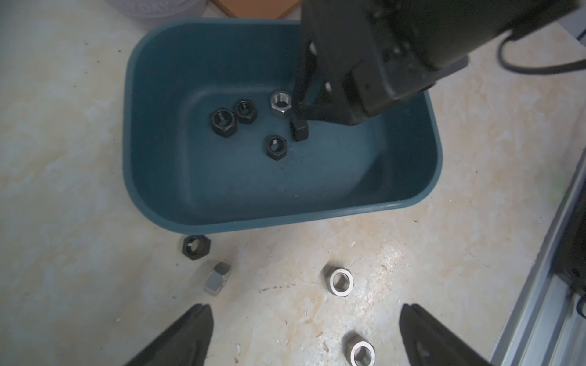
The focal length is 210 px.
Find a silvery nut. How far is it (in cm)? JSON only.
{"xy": [218, 276], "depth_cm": 16.7}
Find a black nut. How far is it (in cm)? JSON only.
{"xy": [196, 243], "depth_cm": 18.8}
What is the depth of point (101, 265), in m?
0.176
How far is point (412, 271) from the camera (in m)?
0.215
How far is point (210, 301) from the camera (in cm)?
18.2
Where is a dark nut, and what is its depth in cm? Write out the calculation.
Pixel: (275, 141)
Endpoints: (276, 135), (276, 160)
Span in the image = 160 - 135 = 25 px
Real span ≈ 2.5 cm
Depth = focal length * real span / span in the image = 210 * 2.5 / 25 = 21.0 cm
